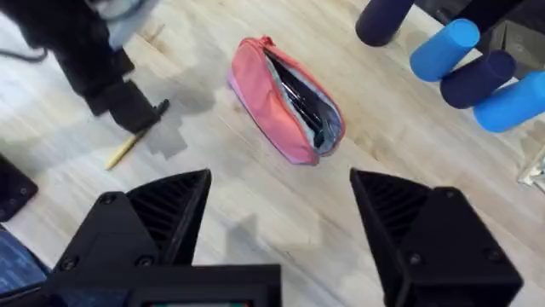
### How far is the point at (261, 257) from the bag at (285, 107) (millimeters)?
approx 237 millimeters

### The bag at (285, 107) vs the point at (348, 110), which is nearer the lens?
That would be the bag at (285, 107).

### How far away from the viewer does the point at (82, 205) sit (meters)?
0.483 meters, roughly.

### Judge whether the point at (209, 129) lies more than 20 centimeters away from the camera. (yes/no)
Yes.

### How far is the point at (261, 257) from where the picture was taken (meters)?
Somewhere near 0.490 meters.

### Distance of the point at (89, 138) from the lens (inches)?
Approximately 19.9 inches.

